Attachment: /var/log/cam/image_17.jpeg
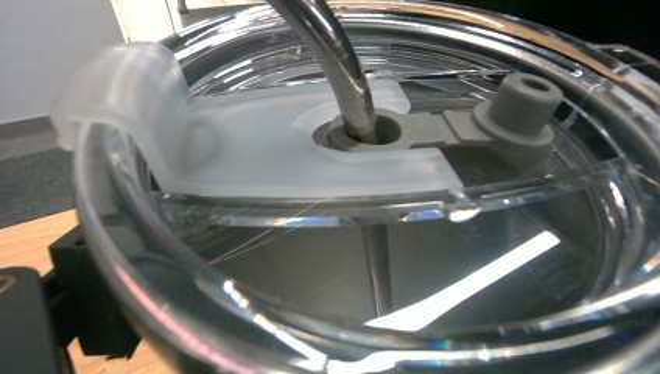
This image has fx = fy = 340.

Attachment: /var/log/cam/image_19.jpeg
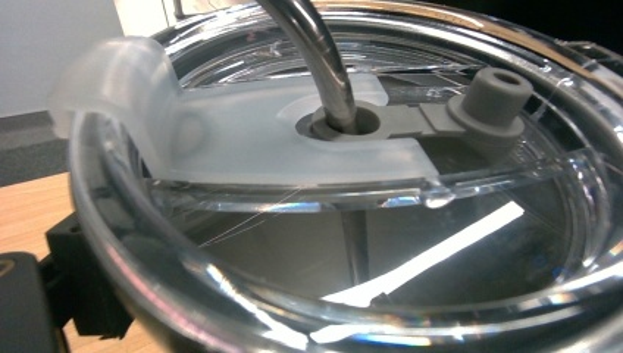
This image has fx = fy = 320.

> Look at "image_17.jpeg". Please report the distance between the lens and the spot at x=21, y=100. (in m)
1.41 metres.
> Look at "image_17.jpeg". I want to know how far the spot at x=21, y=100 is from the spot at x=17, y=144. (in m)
0.18 metres.
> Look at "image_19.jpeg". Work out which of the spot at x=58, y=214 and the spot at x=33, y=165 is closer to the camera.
The spot at x=58, y=214.
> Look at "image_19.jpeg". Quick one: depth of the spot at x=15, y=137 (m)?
1.44 metres.
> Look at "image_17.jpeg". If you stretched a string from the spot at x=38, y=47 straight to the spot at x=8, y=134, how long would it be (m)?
0.43 metres.
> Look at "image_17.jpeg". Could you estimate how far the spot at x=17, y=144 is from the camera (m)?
1.42 metres.
